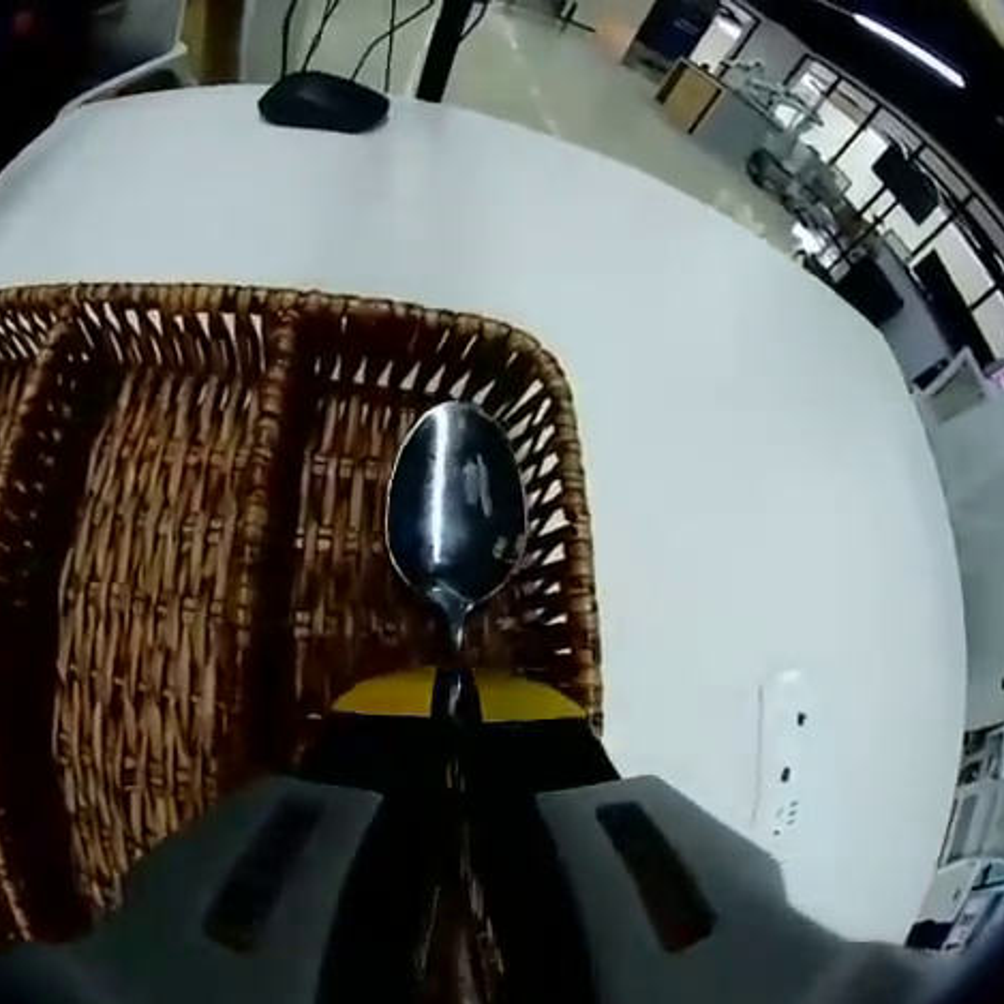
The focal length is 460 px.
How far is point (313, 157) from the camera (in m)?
0.229
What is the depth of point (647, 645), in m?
0.166
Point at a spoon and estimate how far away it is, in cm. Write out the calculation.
Pixel: (454, 502)
Opposite edges: (392, 563), (519, 563)
Size in the image = 519 - 392 = 127 px
Physical size ~ 3.9 cm
Depth = focal length * physical size / size in the image = 460 * 3.9 / 127 = 14.1 cm
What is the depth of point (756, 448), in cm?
23.6
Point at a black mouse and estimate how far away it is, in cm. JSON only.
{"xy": [322, 101], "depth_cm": 23.3}
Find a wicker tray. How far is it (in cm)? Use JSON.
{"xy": [120, 587], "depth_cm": 11.7}
